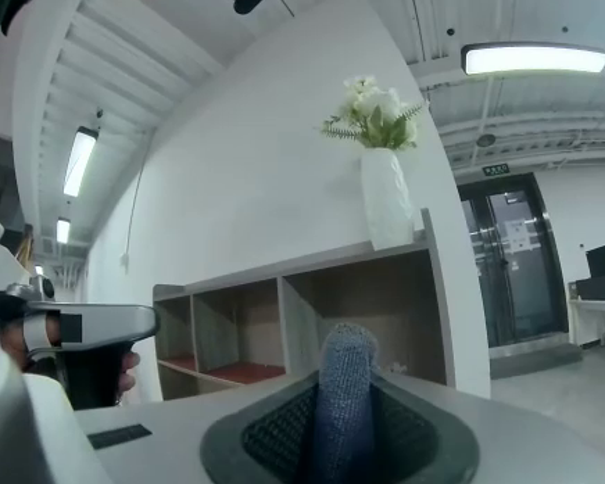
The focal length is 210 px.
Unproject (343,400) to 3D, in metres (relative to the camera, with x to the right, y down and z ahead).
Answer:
(0.015, 0.068, 0.074)

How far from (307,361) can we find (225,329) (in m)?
0.307

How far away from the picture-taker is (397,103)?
28.0cm

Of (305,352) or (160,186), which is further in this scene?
(160,186)

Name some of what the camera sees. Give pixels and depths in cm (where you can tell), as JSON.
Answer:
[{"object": "dark blue cloth", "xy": [332, 465]}, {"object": "shelf", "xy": [317, 311], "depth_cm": 42.1}, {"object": "white vase", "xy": [387, 196], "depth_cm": 28.6}]

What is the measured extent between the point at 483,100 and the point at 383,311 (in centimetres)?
222.6

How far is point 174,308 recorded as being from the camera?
2.310 feet

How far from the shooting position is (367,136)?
1.077 ft

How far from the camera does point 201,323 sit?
1.654 feet

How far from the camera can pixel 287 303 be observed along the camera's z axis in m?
0.348

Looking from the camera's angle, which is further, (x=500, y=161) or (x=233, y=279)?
(x=500, y=161)

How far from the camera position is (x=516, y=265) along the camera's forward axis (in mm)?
1844

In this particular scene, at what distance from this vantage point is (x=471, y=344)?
0.850ft

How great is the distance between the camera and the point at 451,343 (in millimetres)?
188

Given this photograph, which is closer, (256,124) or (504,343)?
(256,124)

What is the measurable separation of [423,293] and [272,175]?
51.3cm

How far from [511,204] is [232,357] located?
348.9 cm

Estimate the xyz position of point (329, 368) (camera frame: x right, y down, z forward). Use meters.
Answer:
(0.011, 0.057, 0.085)
